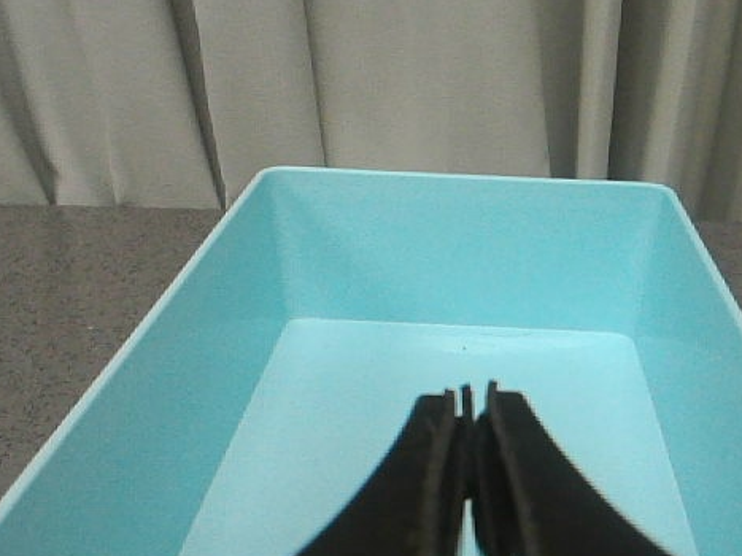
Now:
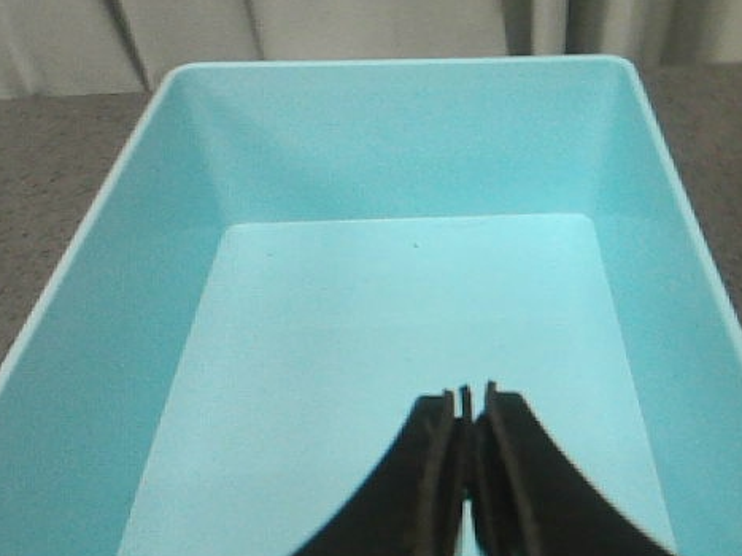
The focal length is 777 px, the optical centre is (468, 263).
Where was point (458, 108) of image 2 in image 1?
[513, 224]
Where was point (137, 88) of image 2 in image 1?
[214, 205]
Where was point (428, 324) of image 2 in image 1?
hidden
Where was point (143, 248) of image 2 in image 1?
[220, 314]
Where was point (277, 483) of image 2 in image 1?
hidden
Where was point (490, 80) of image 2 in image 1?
[544, 199]
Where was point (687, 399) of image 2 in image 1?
[731, 484]
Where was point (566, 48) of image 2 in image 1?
hidden
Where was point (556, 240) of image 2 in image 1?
[598, 356]
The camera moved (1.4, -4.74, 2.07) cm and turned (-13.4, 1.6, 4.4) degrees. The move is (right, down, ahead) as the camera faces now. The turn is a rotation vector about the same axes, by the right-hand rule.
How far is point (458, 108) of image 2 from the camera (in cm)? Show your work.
In image 1: (513, 224)
Lens distortion: small
Corrected for the turn = (513, 224) rotated by (13.4, -1.6, -4.4) degrees = (482, 34)
Parallax in y = 34 - 108 = -74 px
Pixels from centre = 34 - 263 = -229 px
Depth = (focal length × move down - pixels from centre × move ahead) / parallax = (777 × (-4.74) - (-229) × 2.07) / (-74) = (-3682.98 - (-474.03)) / (-74) = -3208.95 / (-74) = 43.4 cm
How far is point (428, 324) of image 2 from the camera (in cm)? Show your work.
In image 1: hidden, so can't triangulate
Depth by eye ≈ 40.7 cm
